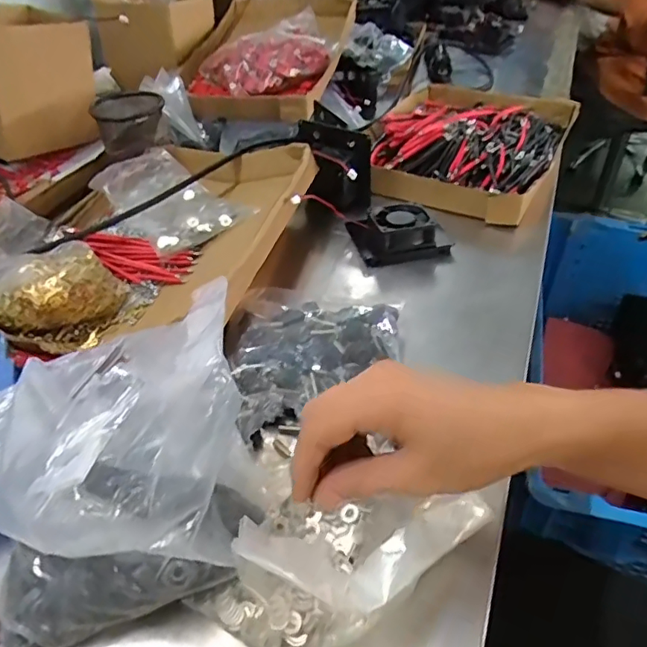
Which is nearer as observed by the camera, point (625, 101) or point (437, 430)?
point (437, 430)

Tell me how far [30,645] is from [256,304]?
11.39 inches

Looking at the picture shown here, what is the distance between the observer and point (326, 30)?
0.932m

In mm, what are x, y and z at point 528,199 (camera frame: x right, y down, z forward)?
(219, -133, 580)

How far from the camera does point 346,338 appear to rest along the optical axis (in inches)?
17.55

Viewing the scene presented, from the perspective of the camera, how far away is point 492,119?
74.6cm

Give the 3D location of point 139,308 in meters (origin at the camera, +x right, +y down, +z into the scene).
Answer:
(-0.169, -0.013, 0.497)

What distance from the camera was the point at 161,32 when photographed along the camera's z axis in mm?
817

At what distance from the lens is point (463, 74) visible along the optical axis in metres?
1.108

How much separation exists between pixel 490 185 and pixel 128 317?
41.7 centimetres

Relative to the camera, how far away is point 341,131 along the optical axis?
0.615m

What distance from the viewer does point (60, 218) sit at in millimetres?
590

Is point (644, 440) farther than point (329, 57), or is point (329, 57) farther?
point (329, 57)

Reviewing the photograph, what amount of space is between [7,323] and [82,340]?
61 mm

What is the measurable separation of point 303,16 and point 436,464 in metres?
0.858

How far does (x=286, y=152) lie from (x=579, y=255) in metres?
0.614

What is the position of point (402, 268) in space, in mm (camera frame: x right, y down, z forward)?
(81, -56, 551)

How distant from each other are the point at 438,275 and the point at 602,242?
545mm

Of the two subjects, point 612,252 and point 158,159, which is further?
point 612,252

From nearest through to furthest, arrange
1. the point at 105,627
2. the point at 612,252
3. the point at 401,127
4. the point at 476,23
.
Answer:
the point at 105,627, the point at 401,127, the point at 612,252, the point at 476,23

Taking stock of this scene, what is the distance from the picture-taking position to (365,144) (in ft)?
1.984

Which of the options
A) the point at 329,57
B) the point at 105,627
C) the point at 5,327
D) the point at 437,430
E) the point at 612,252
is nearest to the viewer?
the point at 437,430

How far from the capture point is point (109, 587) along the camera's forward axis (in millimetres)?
284
